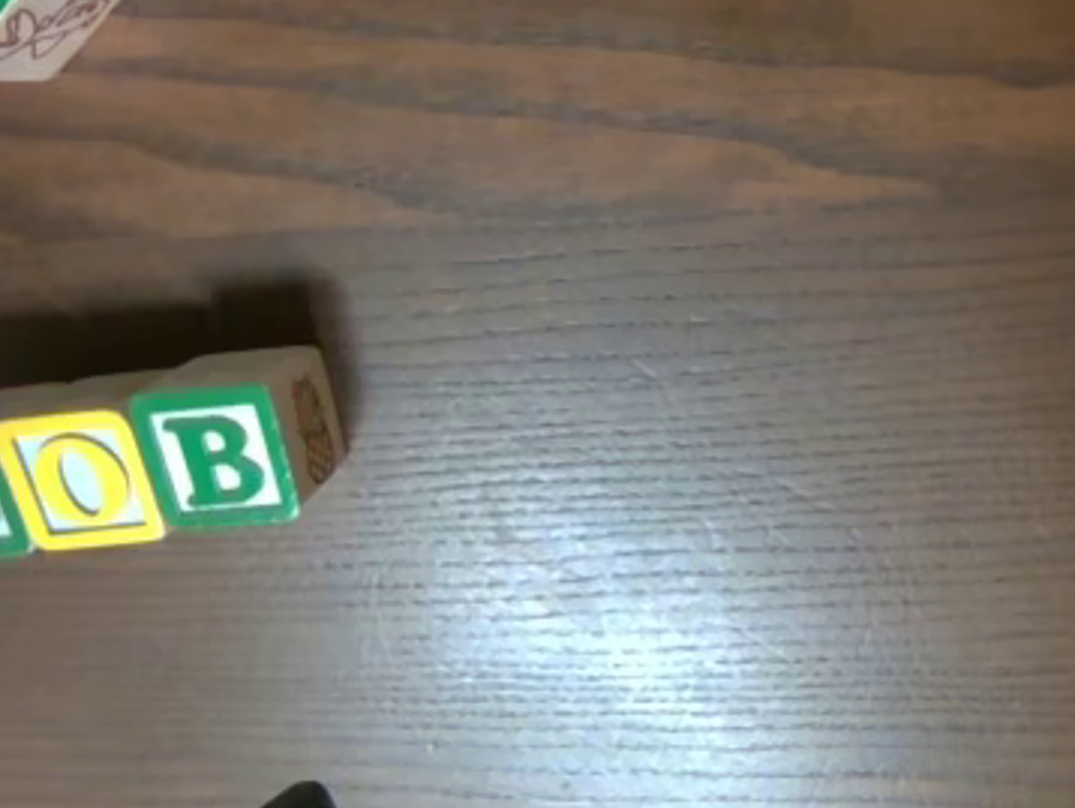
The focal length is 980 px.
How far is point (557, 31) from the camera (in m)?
0.195
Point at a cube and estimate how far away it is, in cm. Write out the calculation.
Pixel: (241, 431)
Endpoints: (149, 462), (339, 418)
Size in the image = sqrt((339 - 149)**2 + (462 - 418)**2) = 195 px
Actual size ~ 4.0 cm
Depth = focal length * actual size / size in the image = 980 * 4.0 / 195 = 20.1 cm
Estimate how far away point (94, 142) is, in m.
0.205
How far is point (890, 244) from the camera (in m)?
0.209
